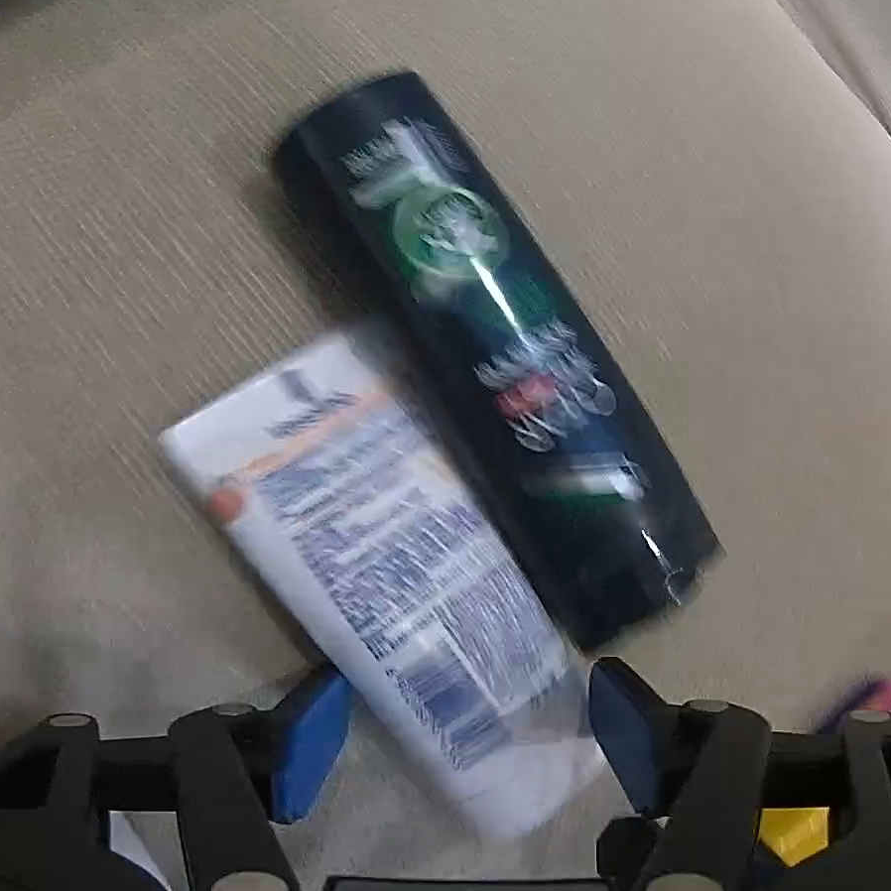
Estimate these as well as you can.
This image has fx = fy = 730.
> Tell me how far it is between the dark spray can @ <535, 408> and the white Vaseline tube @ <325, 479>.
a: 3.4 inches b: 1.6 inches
b
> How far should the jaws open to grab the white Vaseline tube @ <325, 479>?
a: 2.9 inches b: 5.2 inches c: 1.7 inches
c
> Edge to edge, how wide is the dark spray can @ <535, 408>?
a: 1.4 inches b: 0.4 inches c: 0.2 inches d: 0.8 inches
a
